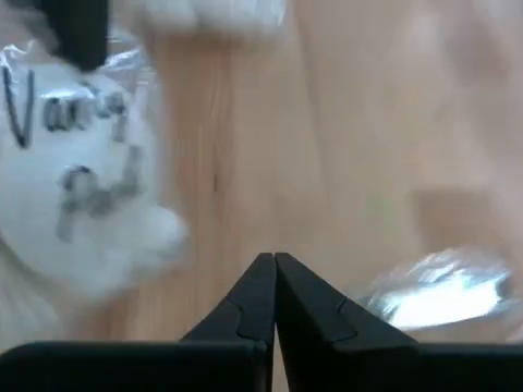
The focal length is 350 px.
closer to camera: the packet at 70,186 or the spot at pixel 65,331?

The spot at pixel 65,331.

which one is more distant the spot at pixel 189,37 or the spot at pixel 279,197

The spot at pixel 189,37.

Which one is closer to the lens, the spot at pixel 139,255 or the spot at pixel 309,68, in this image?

The spot at pixel 139,255.

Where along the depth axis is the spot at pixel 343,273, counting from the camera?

16.0 cm.

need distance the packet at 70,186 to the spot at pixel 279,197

9.7 cm.

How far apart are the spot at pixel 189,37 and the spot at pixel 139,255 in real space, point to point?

13.0 cm.

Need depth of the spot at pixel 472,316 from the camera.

15.9 cm.

